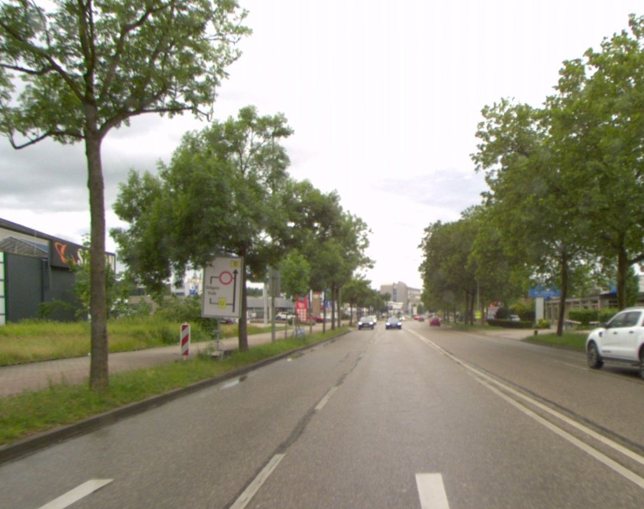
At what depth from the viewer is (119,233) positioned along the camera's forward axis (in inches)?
801

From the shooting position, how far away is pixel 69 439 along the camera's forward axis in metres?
7.79

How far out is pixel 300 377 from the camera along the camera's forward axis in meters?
14.7

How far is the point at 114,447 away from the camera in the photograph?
291 inches

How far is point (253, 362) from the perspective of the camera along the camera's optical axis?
1797cm

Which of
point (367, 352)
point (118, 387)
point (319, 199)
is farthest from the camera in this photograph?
point (367, 352)

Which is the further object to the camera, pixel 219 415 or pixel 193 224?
pixel 193 224

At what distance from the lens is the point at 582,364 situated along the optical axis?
56.3ft

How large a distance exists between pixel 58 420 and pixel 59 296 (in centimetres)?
3232

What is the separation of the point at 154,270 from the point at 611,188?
17177 millimetres

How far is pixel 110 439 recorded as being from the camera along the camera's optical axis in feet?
26.2

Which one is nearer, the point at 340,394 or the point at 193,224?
the point at 340,394

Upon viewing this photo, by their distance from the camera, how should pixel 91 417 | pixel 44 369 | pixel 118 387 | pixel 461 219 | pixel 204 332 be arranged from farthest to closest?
pixel 461 219 → pixel 204 332 → pixel 44 369 → pixel 118 387 → pixel 91 417

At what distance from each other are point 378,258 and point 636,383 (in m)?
44.2

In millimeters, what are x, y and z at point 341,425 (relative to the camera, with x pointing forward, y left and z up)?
(7919, -354, -2658)

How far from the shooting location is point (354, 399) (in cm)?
1032

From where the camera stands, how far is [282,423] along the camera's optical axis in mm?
8386

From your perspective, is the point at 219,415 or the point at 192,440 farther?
the point at 219,415

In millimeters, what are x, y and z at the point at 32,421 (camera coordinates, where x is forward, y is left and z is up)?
(7881, 4049, -2414)

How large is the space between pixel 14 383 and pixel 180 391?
4458 mm

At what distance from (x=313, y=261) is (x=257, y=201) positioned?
717 inches

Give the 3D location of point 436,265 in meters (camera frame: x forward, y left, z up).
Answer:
(62.42, -14.24, -1.30)

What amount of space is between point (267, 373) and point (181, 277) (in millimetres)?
6331
